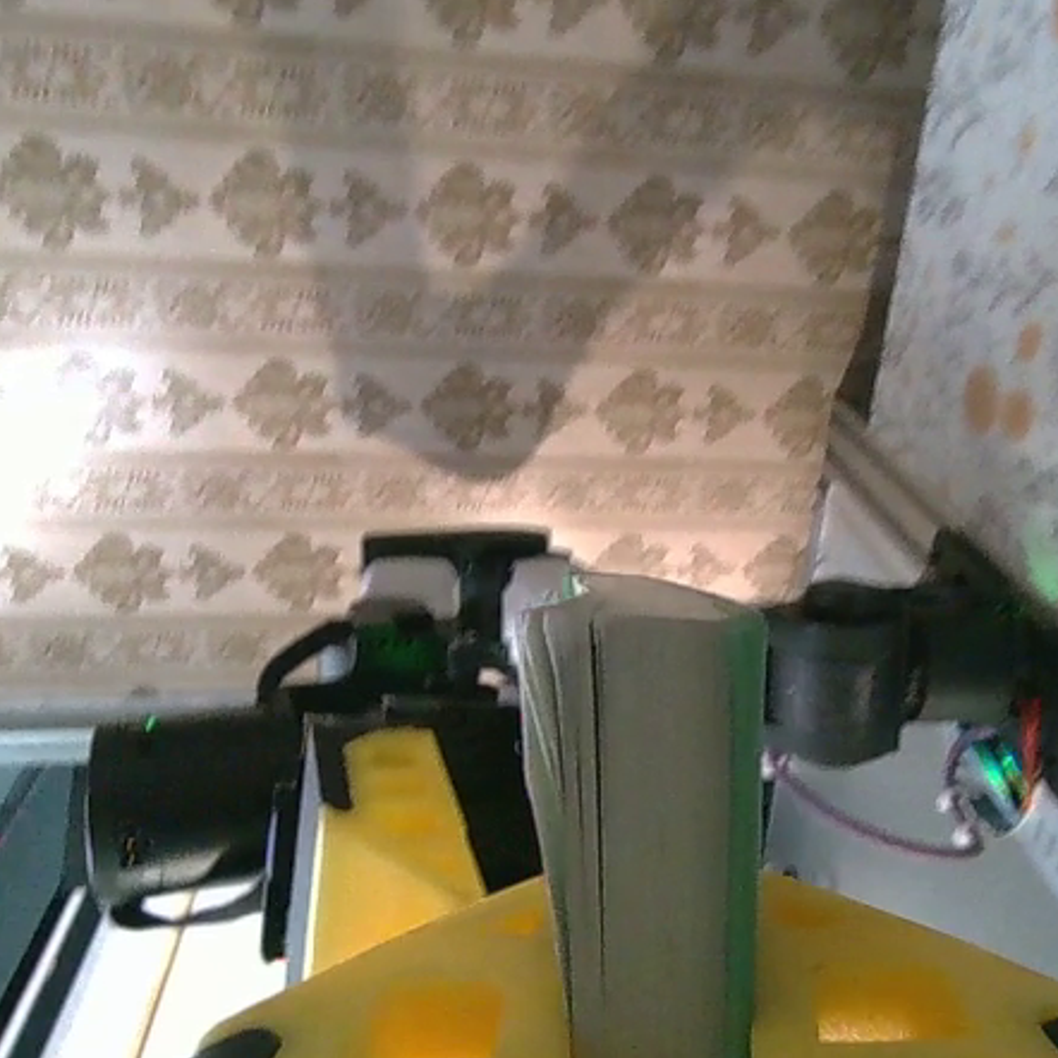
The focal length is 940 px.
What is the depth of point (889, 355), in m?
0.654
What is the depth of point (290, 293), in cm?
65.8
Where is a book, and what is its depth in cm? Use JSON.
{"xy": [642, 669], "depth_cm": 6.7}
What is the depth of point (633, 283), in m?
0.693
